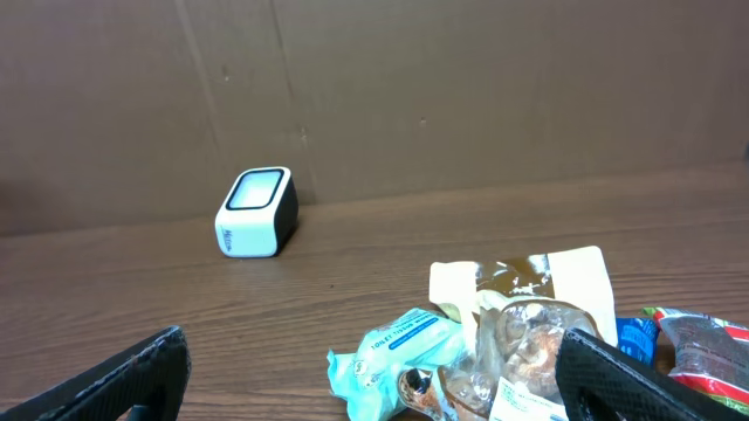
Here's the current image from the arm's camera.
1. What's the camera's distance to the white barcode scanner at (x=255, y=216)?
19.7 inches
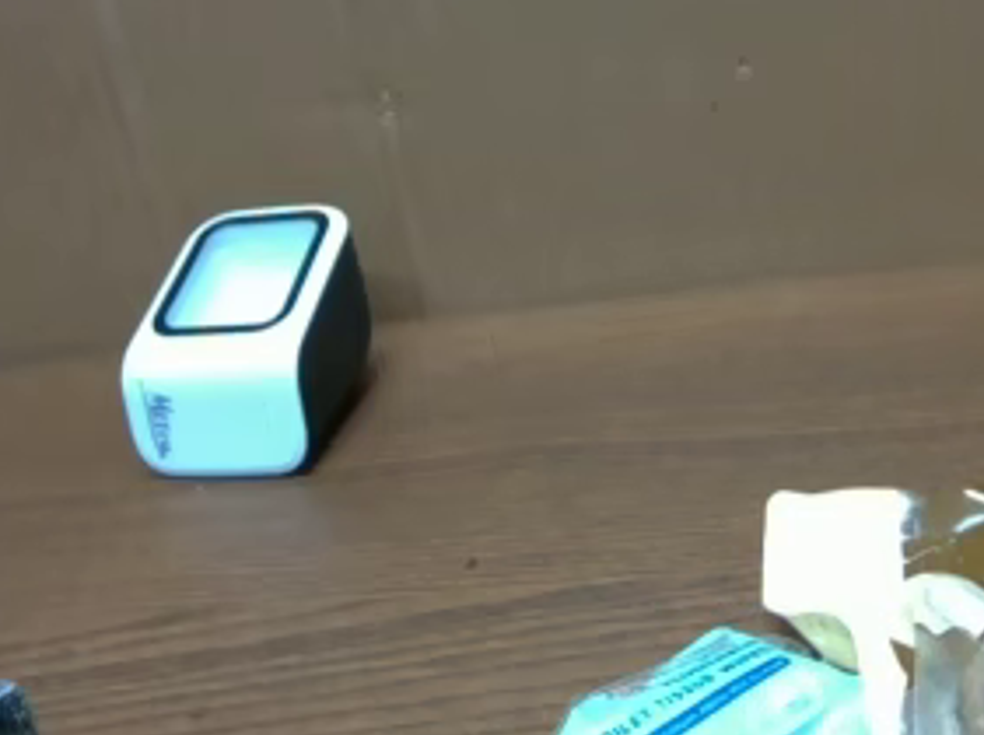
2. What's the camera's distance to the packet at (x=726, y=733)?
11.4 inches
